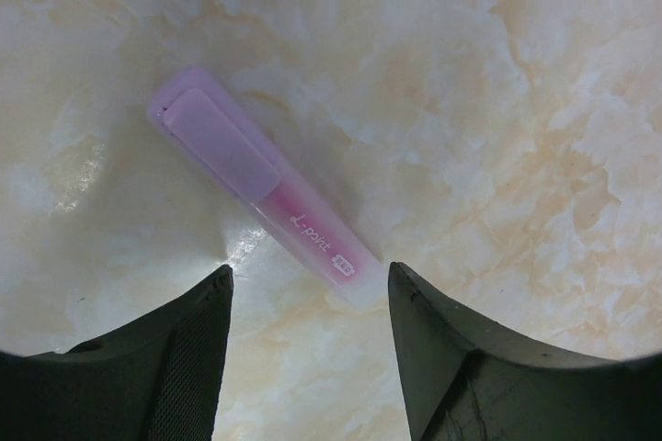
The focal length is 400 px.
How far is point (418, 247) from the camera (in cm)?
18.7
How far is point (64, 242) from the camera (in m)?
0.137
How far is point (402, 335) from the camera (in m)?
0.121
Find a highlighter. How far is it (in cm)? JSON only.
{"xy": [194, 112], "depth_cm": 11.7}
